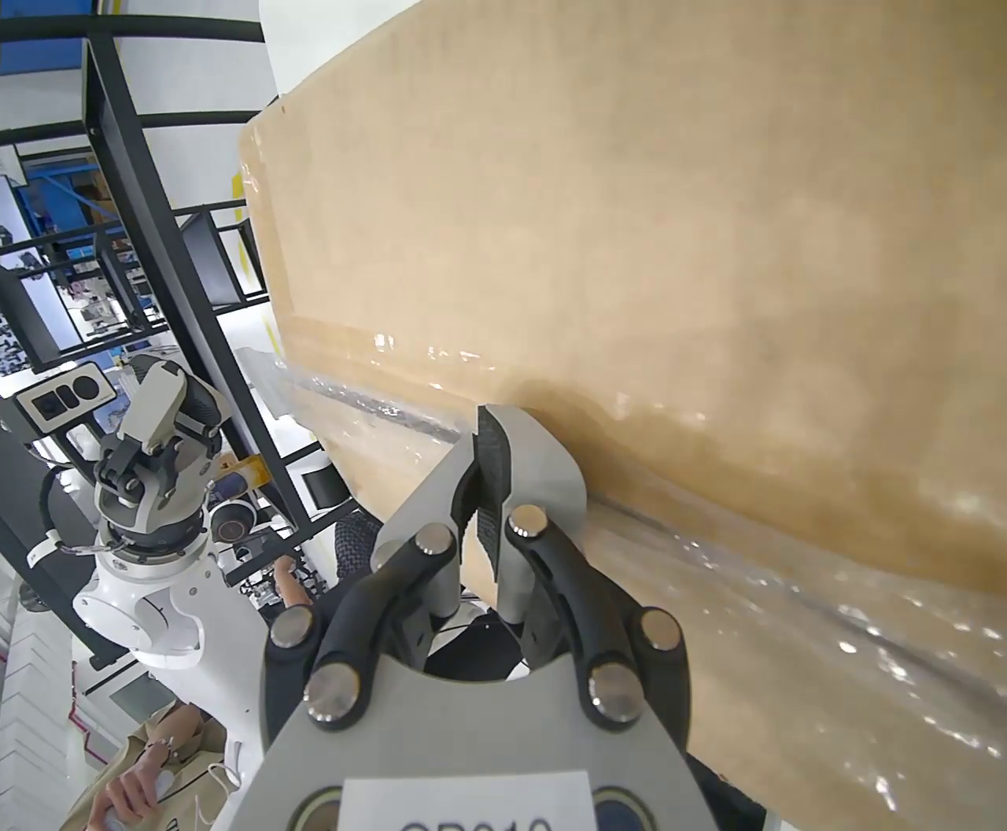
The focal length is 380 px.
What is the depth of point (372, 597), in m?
0.069
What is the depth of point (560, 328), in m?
0.101
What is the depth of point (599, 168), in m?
0.076
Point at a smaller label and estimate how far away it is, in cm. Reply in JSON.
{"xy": [533, 800], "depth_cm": 4.3}
